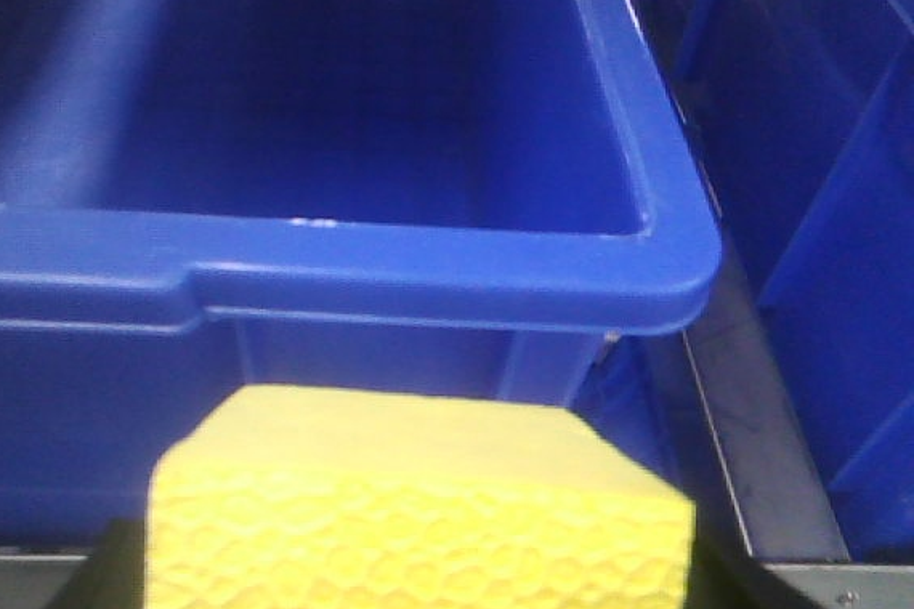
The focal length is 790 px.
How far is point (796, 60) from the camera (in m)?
0.354
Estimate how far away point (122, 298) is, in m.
0.177
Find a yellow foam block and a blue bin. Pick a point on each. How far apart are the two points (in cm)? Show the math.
Yellow foam block: pixel (395, 577), depth ~ 7.8 cm
Blue bin: pixel (266, 157), depth ~ 48.2 cm
Offset across the image ~ 16.3 cm
Depth offset = 48.2 - 7.8 = 40.4 cm
Distance = sqrt(offset across the image**2 + depth offset**2) = sqrt(16.3**2 + 40.4**2) = 43.6 cm
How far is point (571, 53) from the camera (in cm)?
27.2
